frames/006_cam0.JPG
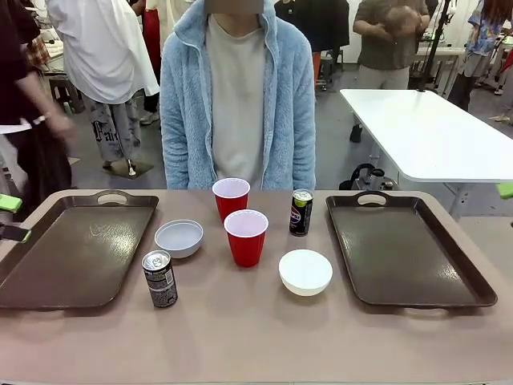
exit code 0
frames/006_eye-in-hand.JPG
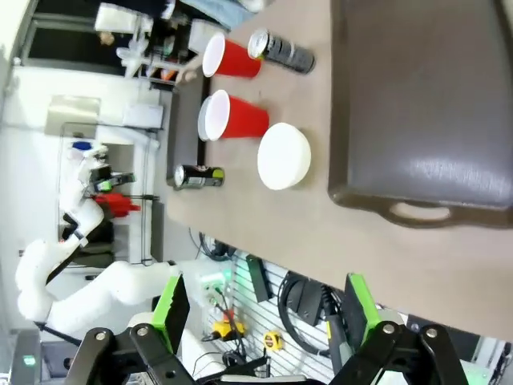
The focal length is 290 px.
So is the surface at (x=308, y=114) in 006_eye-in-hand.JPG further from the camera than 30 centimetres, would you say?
Yes.
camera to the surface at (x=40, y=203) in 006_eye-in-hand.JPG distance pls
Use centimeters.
Approximately 312 centimetres.
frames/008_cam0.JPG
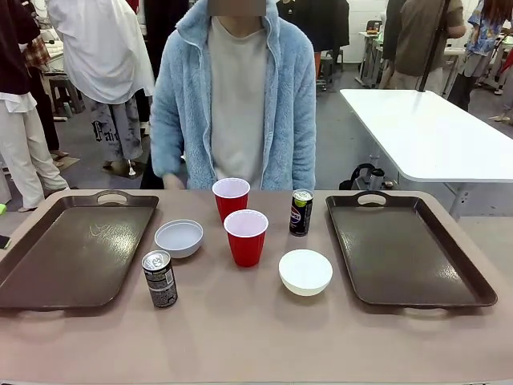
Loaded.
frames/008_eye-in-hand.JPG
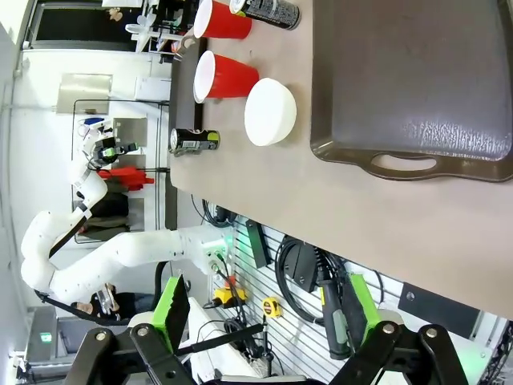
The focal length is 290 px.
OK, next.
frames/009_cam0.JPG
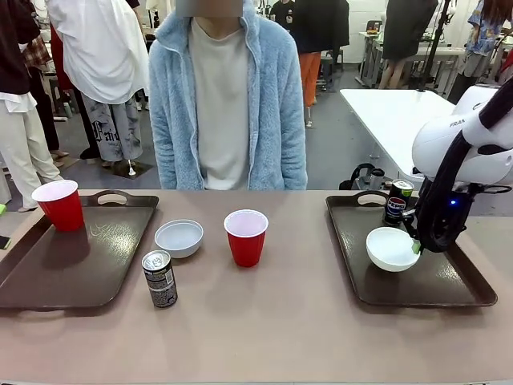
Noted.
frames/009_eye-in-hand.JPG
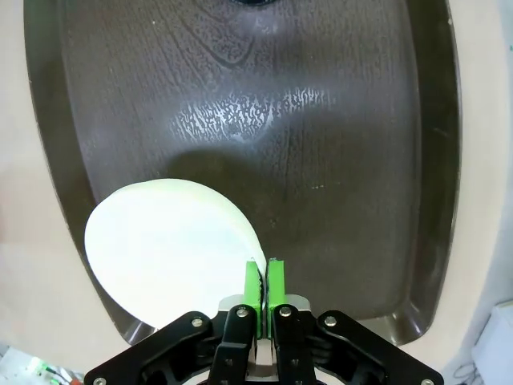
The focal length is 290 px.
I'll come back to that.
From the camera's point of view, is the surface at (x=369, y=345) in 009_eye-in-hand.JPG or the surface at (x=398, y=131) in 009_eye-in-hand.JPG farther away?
The surface at (x=398, y=131) in 009_eye-in-hand.JPG.
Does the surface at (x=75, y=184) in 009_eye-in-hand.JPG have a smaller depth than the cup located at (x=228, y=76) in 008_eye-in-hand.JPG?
Yes.
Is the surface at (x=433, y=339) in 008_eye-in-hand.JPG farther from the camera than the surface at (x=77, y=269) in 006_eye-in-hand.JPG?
No.
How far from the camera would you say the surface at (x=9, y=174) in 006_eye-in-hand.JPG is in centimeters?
Approximately 280 centimetres.
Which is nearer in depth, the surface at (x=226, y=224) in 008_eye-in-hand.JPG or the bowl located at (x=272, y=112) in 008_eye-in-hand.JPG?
The bowl located at (x=272, y=112) in 008_eye-in-hand.JPG.
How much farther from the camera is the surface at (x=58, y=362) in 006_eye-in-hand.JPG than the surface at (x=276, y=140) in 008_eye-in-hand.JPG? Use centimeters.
251 centimetres.
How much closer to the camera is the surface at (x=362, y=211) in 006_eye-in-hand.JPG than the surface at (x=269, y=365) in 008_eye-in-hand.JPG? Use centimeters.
33 centimetres.
